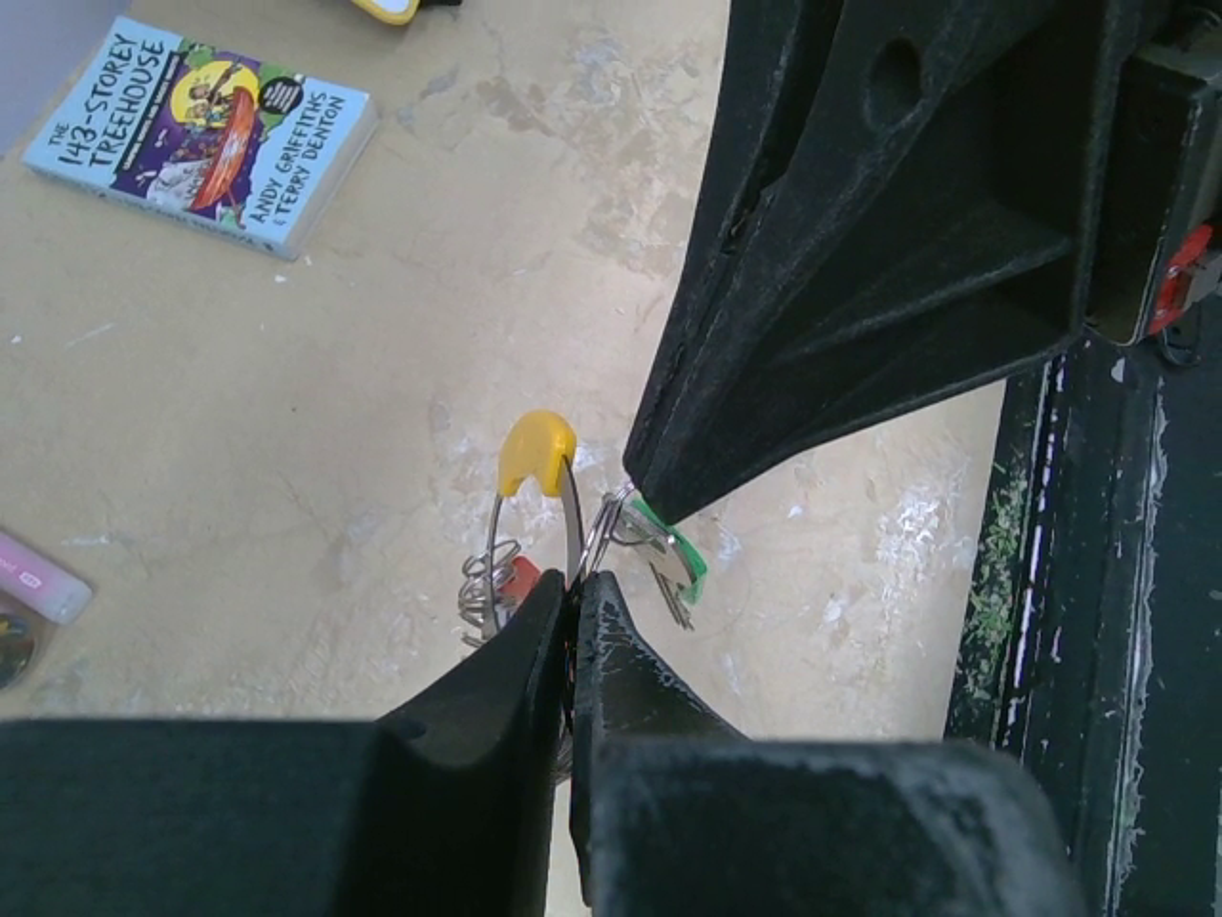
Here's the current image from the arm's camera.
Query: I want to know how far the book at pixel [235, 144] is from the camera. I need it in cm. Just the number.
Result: 50
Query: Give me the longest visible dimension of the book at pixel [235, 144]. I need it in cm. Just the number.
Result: 20
